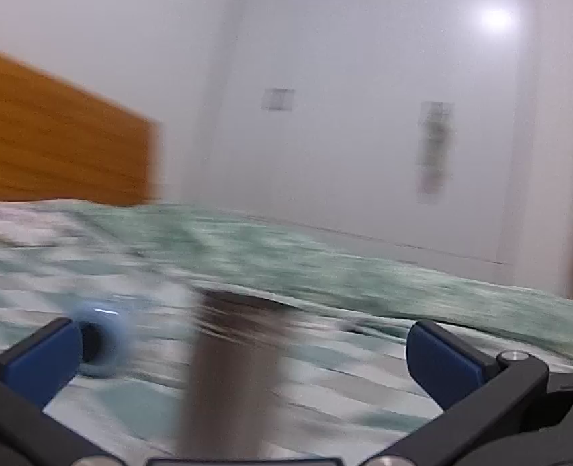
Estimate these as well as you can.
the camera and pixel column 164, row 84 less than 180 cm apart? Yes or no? No.
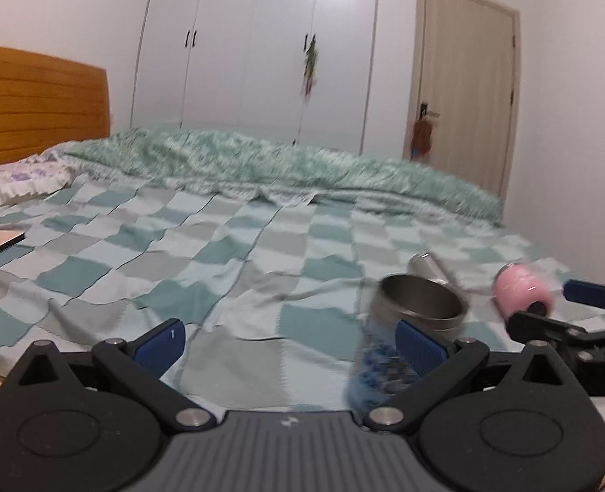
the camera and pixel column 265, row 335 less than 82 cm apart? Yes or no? Yes.
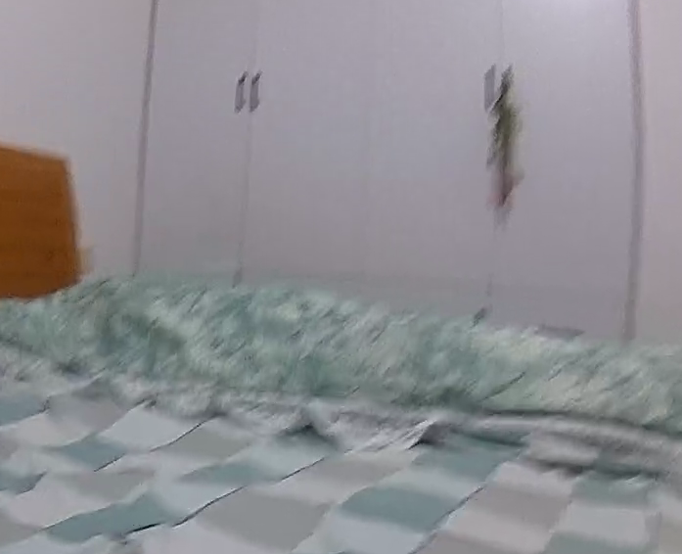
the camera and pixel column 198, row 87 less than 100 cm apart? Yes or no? No.
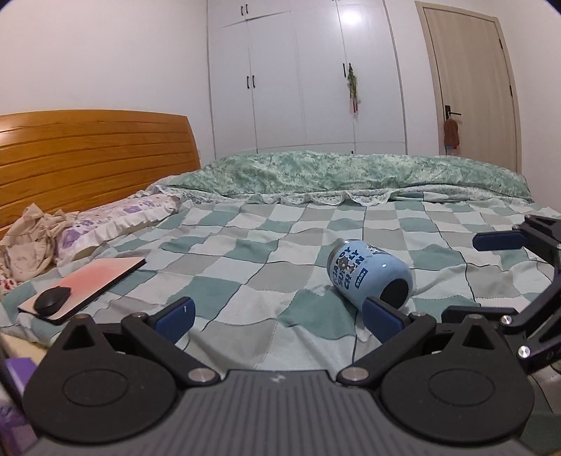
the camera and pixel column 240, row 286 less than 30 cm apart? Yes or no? No.
